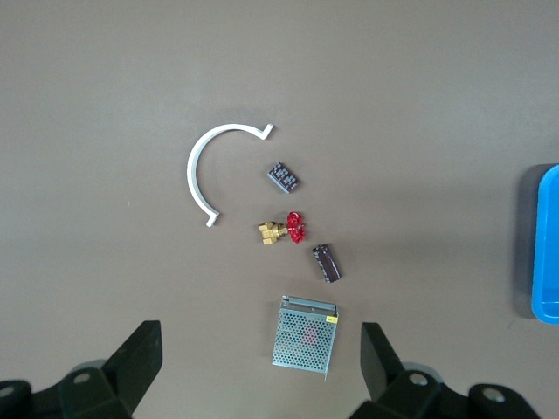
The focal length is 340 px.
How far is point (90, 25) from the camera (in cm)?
55.2
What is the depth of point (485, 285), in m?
0.581
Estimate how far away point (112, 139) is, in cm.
58.3
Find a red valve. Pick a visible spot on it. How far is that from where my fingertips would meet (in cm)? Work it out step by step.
Where the fingertips would meet: at (261, 341), depth ≈ 16.4 cm
Red valve: at (295, 227), depth ≈ 54.8 cm
Forward = object depth - fingertip depth = 54.8 - 16.4 = 38.4 cm
Right of the fingertips ≈ 3.2 cm
Down from the fingertips ≈ -3.9 cm
Total distance = √(forward² + right² + down²) = √(38.4² + 3.2² + (-3.9)²) = 38.7 cm
